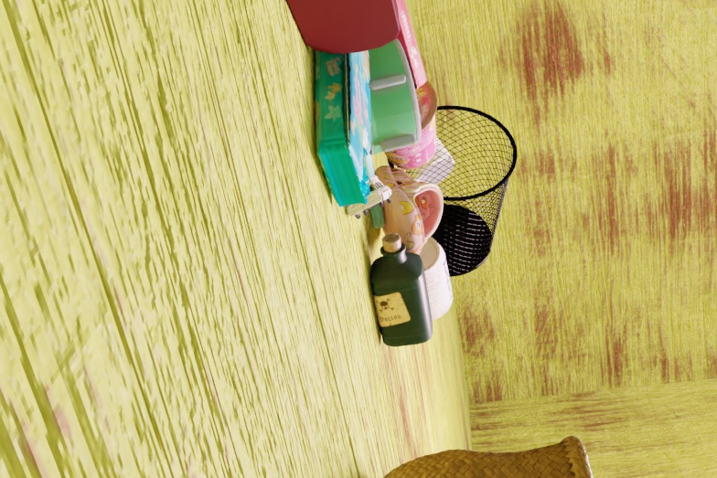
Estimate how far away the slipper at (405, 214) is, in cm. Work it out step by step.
Edges: (408, 174), (408, 251)
Physical size parallel to the image plane ≈ 9.7 cm
Apparent size = 251 - 174 = 77 px
Focal length ≈ 840 px
Depth = focal length · physical size / apparent size = 840 · 9.7 / 77 = 105.8 cm
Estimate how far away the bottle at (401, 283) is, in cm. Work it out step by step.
Edges: (389, 234), (407, 345)
Physical size parallel to the image plane ≈ 12.9 cm
Apparent size = √((407 - 389)² + (345 - 234)²) = 112 px
Depth = focal length · physical size / apparent size = 840 · 12.9 / 112 = 96.8 cm
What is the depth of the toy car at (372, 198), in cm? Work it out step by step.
Edges: (379, 178), (347, 214)
Physical size parallel to the image plane ≈ 5.0 cm
Apparent size = √((379 - 347)² + (214 - 178)²) = 48 px
Depth = focal length · physical size / apparent size = 840 · 5.0 / 48 = 87.5 cm
